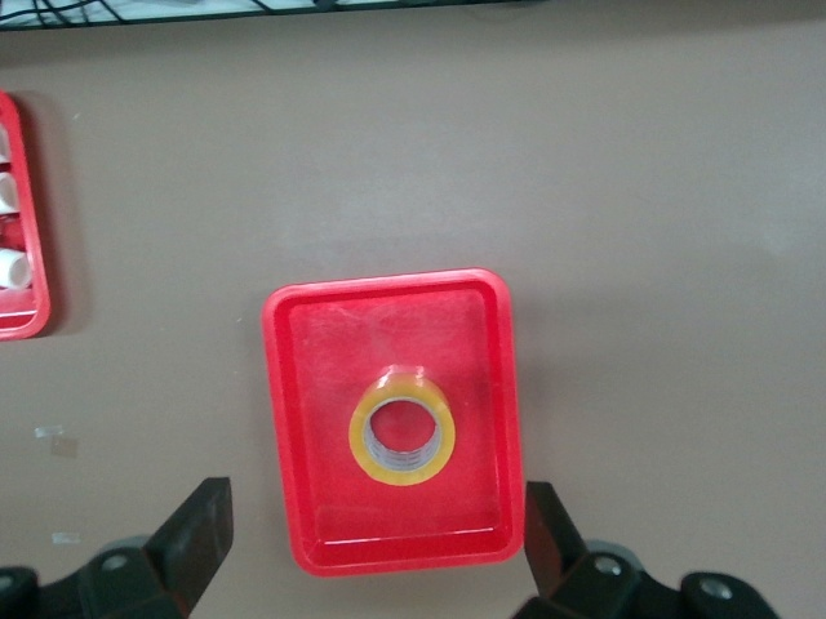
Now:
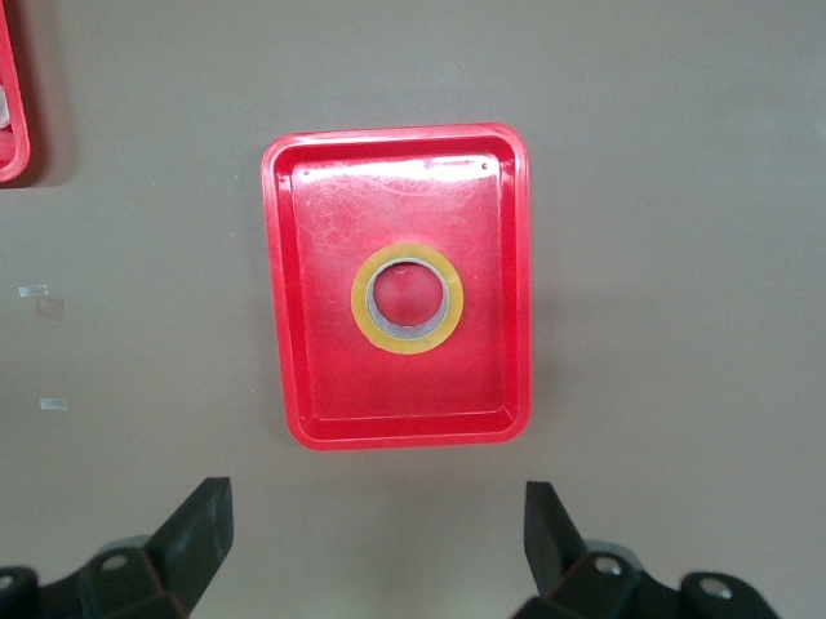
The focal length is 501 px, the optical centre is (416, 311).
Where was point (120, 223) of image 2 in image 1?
[131, 366]
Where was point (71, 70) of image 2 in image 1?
[89, 231]
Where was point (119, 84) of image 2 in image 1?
[132, 242]
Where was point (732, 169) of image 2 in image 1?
[701, 295]
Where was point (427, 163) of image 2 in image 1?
[417, 303]
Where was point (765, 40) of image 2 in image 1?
[720, 182]
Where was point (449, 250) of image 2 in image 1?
[441, 379]
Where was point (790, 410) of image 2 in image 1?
[781, 519]
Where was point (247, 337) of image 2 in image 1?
[251, 467]
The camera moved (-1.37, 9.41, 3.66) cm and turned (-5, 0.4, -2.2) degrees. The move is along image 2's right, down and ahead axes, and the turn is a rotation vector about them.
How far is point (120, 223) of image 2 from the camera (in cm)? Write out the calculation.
In image 1: (131, 366)
Lens distortion: small
Without the rotation = (131, 366) rotated by (5, -0.4, 2.2) degrees = (127, 311)
Shift in y = 311 − 223 = 88 px
Pixels from centre = 311 − 311 = 0 px
Depth = (focal length × move down − pixels from centre × move ahead) ÷ shift = (501 × 9.41 − 0 × 3.66) ÷ 88 = (4714.41 − 0) ÷ 88 = 4714.41 ÷ 88 = 53.6 cm
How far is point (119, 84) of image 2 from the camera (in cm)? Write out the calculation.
In image 1: (132, 242)
Lens distortion: small
Without the rotation = (132, 242) rotated by (5, -0.4, 2.2) degrees = (126, 185)
Shift in y = 185 − 84 = 101 px
Pixels from centre = 185 − 311 = -126 px
Depth = (focal length × move down − pixels from centre × move ahead) ÷ shift = (501 × 9.41 − (-126) × 3.66) ÷ 101 = (4714.41 − (-461.16)) ÷ 101 = 5175.57 ÷ 101 = 51.2 cm
